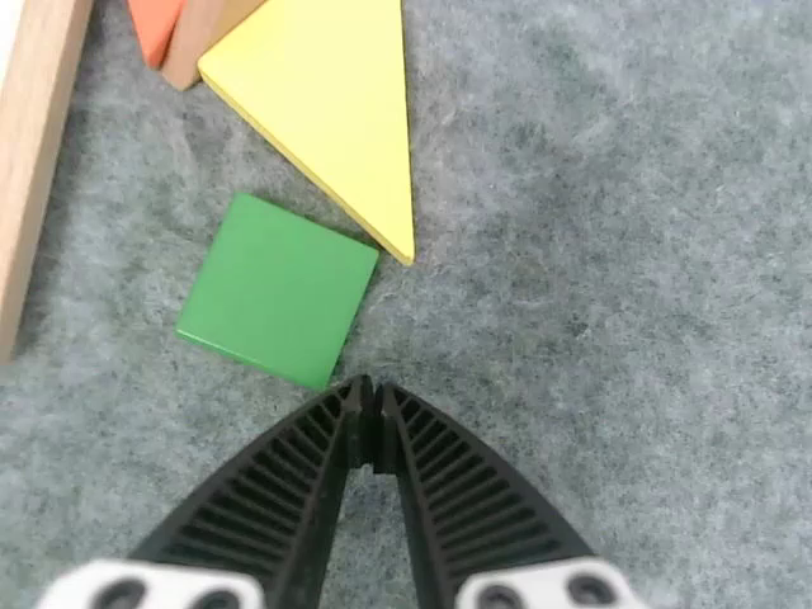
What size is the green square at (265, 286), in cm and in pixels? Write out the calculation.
Real size ≈ 3.4 cm
Endpoints: (205, 261), (350, 323)
Size in the image = √((350 - 205)² + (323 - 261)²) = 158 px
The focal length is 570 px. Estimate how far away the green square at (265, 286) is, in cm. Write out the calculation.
Depth = focal length × real size / size in the image = 570 × 3.4 / 158 = 12.3 cm
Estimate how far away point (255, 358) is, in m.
0.12
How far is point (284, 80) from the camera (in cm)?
13.6
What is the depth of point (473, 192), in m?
0.15
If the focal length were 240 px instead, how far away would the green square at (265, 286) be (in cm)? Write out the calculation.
Depth = focal length × real size / size in the image = 240 × 3.4 / 158 = 5.2 cm
